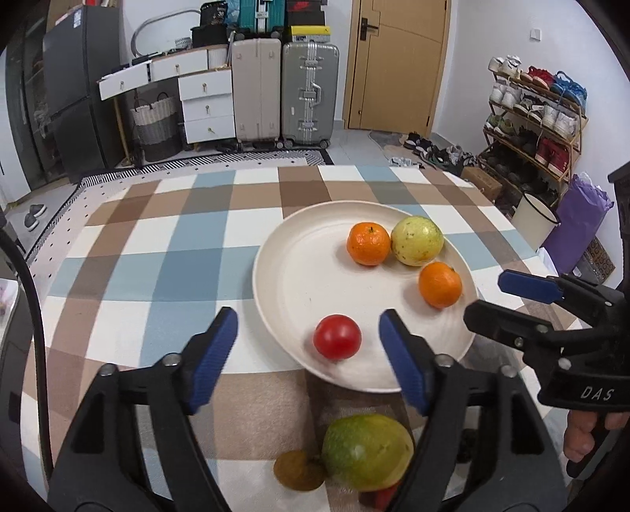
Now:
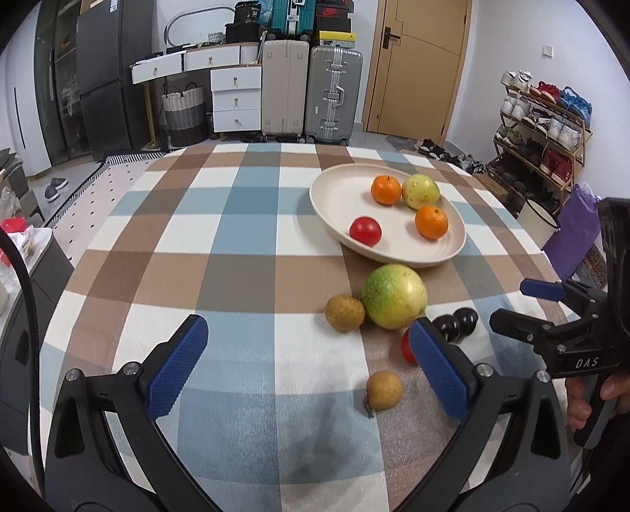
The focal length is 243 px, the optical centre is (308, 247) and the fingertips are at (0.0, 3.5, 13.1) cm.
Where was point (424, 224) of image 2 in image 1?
[430, 290]
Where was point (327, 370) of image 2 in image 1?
out of view
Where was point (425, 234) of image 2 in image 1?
[432, 302]
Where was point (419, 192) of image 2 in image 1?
[416, 249]
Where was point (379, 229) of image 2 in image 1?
[357, 331]
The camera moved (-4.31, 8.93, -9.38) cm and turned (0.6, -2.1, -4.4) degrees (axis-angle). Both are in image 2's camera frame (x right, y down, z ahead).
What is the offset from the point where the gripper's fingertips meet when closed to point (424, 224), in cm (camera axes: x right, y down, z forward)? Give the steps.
In image 1: (430, 290)
Lens distortion: too large to triangulate
Depth by eye ≈ 28.6 cm
Right of the camera ≈ 14.9 cm
Down from the camera ≈ -2.9 cm
From the fingertips = (right, down, depth) - fingertips = (14.9, -2.9, 28.6) - (0.0, 3.5, 13.1) = (14.9, -6.4, 15.5) cm
If I closed now, would that point be between the fingertips? no
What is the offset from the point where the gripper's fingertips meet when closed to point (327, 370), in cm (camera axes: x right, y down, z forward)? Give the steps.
In image 1: out of view, so can't triangulate
Depth by eye ≈ 17.5 cm
Right of the camera ≈ 1.5 cm
Down from the camera ≈ 9.8 cm
From the fingertips = (right, down, depth) - fingertips = (1.5, 9.8, 17.5) - (0.0, 3.5, 13.1) = (1.5, 6.3, 4.4) cm
If I closed now, would that point be between the fingertips? no
